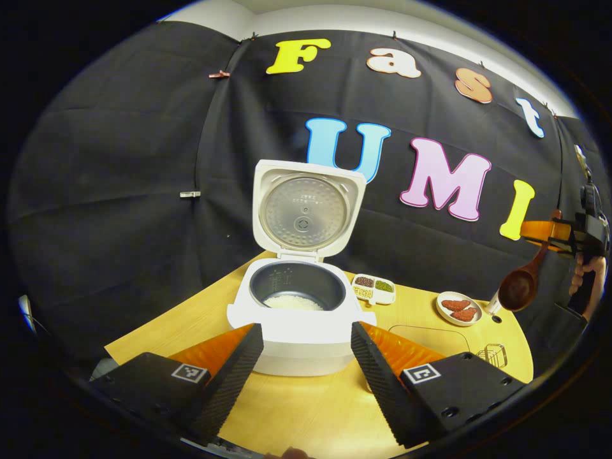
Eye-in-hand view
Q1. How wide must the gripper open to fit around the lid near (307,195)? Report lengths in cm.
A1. Best guess: 24.0 cm.

